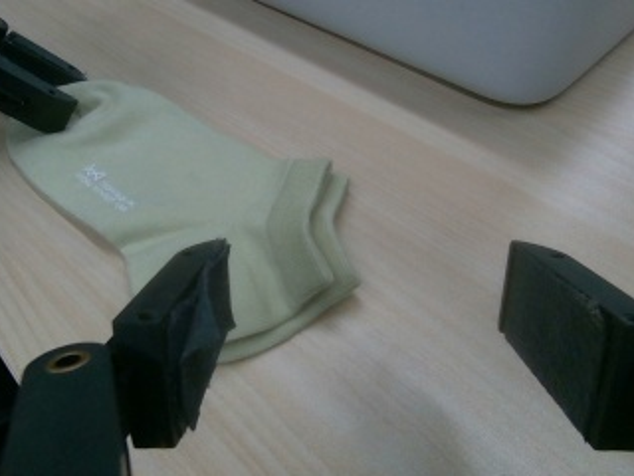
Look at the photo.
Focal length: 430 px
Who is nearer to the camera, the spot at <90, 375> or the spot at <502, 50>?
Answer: The spot at <90, 375> sits closer.
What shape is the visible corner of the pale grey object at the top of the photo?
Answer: Smoothly rounded
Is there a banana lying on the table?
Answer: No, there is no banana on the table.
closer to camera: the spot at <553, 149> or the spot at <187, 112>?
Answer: The spot at <553, 149> sits closer.
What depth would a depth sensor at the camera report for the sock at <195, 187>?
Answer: That's 8 in.
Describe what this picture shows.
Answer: Pale green ankle socks lie stacked on a light wood-grain surface, with black gripper parts around them and the rounded edge of a grey object at the top.
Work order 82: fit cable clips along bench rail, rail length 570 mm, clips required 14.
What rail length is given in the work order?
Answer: 570 mm
